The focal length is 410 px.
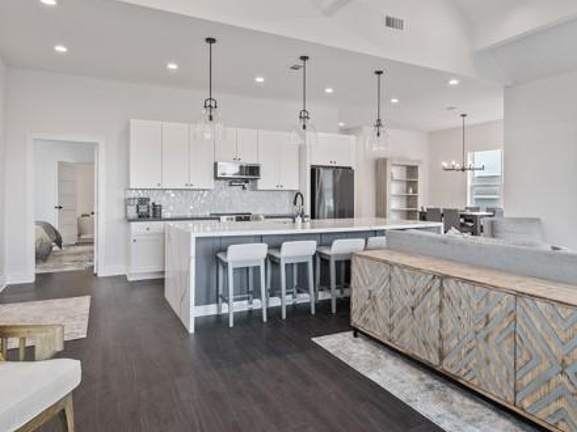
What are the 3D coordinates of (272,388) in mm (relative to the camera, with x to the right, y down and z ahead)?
(-96, 1108, 2746)

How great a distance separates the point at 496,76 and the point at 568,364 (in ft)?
16.3

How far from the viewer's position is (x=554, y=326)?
6.26ft

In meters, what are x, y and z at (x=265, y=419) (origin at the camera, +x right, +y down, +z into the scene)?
(-0.12, 1.13, 2.38)

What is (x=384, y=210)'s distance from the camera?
9486 mm

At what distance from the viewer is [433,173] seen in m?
10.7

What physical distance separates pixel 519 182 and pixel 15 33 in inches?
259

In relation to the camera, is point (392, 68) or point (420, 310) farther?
point (392, 68)

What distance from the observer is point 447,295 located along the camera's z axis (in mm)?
2555

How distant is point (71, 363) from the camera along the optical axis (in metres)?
2.07

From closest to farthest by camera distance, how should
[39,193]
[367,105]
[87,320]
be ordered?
[87,320], [367,105], [39,193]

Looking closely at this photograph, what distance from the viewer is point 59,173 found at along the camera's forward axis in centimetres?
1012

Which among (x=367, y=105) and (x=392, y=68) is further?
(x=367, y=105)

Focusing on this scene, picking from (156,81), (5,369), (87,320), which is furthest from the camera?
(156,81)

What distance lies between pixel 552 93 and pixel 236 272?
4.83 metres

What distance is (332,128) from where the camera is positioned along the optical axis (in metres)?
7.87

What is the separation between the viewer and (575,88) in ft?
16.6

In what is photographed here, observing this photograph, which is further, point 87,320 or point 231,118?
point 231,118

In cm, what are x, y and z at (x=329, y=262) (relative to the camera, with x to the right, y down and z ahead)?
(48, 52, 466)

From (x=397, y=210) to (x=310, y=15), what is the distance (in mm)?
6403

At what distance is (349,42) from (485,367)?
143 inches

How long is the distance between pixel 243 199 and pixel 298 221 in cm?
247

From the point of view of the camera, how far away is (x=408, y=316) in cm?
291
